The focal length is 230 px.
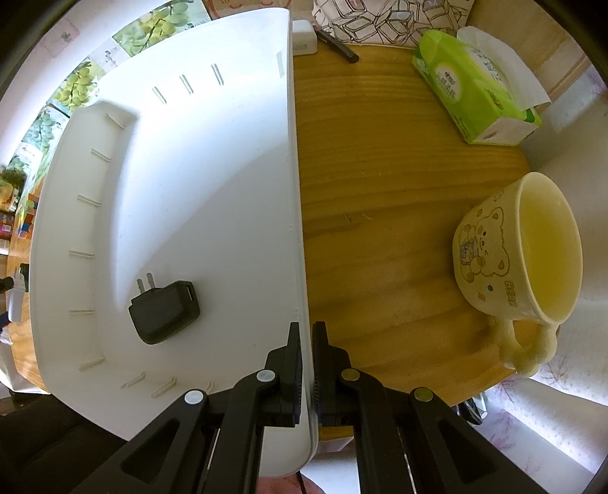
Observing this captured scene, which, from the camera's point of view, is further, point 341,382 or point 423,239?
point 423,239

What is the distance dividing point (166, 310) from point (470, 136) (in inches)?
13.37

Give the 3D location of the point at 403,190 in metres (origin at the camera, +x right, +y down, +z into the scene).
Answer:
(0.091, -0.070, 0.198)

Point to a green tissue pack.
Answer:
(475,87)

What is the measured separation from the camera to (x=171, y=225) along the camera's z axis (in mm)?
173

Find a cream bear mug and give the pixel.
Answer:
[521,258]

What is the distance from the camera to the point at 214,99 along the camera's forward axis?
0.587 ft

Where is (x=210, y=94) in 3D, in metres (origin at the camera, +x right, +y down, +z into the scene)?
(-0.098, -0.177, 0.180)

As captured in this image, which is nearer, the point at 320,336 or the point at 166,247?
the point at 320,336

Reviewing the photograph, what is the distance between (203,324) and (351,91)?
0.284m

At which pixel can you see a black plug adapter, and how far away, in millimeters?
(165, 310), 148 millimeters

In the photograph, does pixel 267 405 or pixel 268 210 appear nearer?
pixel 267 405

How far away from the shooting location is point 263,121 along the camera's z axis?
175 millimetres

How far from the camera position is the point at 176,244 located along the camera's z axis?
17.1 centimetres

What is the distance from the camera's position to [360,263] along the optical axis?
0.193 m

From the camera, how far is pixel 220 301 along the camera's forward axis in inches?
6.50

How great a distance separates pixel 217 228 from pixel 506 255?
204 millimetres

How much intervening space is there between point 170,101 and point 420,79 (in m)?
0.314

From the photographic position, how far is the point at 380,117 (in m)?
0.208

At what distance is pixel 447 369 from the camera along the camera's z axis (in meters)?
0.178
